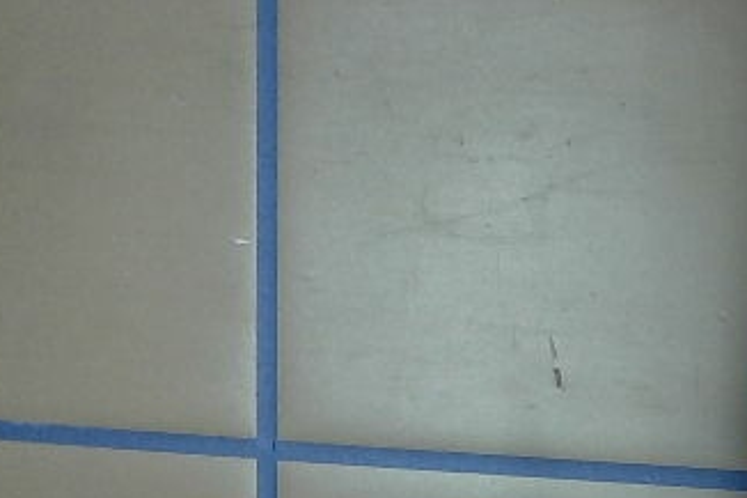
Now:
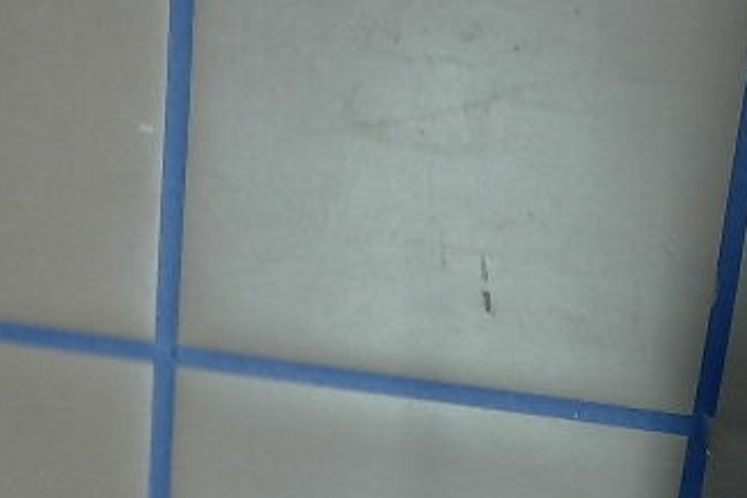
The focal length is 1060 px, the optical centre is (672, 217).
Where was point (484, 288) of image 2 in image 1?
[554, 365]
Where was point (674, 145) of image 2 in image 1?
[721, 219]
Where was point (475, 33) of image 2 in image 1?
[532, 132]
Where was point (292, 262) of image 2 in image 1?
[377, 354]
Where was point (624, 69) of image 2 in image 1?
[670, 154]
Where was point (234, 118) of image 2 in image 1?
[319, 226]
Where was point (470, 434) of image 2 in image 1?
out of view
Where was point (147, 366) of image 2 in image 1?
[250, 461]
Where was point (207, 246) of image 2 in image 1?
[299, 345]
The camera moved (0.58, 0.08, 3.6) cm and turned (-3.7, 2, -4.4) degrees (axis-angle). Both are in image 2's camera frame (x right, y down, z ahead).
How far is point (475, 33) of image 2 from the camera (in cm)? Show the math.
In image 1: (532, 132)
Lens distortion: small
With the camera's turn undone = (532, 132) rotated by (3.7, -2, 4.4) degrees = (503, 50)
Shift in x = 503 - 475 = 28 px
Pixels from centre = 503 - 672 = -169 px
Depth = (focal length * move right - pixels from centre * move ahead) / shift = (1060 * 0.58 - (-169) * 3.6) / 28 = (614.8 - (-608.4)) / 28 = 1223.2 / 28 = 43.7 cm
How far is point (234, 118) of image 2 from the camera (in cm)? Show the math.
In image 1: (319, 226)
Lens distortion: small
With the camera's turn undone = (319, 226) rotated by (3.7, -2, 4.4) degrees = (280, 128)
Shift in x = 280 - 234 = 46 px
Pixels from centre = 280 - 672 = -392 px
Depth = (focal length * move right - pixels from centre * move ahead) / shift = (1060 * 0.58 - (-392) * 3.6) / 46 = (614.8 - (-1411.2)) / 46 = 2026 / 46 = 44.0 cm
